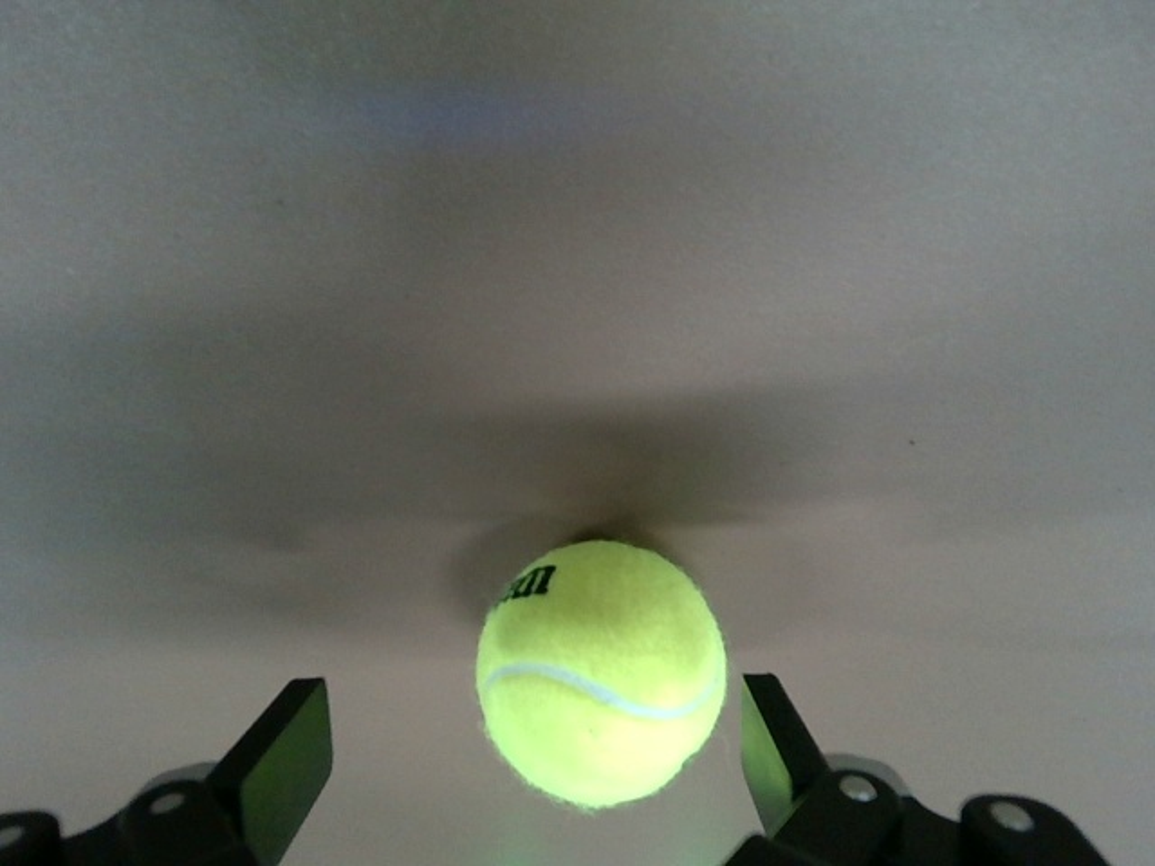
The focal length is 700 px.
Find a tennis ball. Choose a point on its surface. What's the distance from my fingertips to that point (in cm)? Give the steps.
Where the fingertips would meet: at (535, 690), depth ≈ 16.4 cm
Tennis ball: at (600, 650), depth ≈ 16.7 cm
Ahead = object depth - fingertip depth = 16.7 - 16.4 = 0.3 cm
Right of the fingertips ≈ 1.5 cm
Down from the fingertips ≈ -0.8 cm
Distance = √(ahead² + right² + down²) = √(0.3² + 1.5² + (-0.8)²) = 1.7 cm
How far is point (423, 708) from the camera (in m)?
0.264
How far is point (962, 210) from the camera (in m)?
0.145
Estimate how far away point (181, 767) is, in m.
0.296
